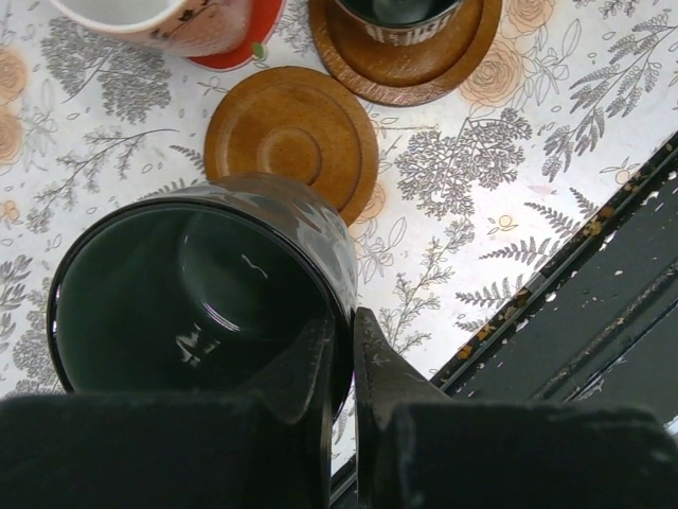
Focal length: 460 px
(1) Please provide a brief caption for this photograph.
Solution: Gripper holding a cup above a floral surface
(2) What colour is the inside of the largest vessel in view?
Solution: The inside of the largest vessel is dark green.
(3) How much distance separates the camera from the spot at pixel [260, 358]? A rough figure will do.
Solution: approximately 7 inches
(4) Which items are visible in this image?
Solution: Three cups, wooden coasters, a red coaster, floral-patterned covering, black gripper
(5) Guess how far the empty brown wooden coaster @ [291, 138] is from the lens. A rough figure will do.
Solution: approximately 11 inches
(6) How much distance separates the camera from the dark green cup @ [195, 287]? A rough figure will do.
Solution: approximately 7 inches
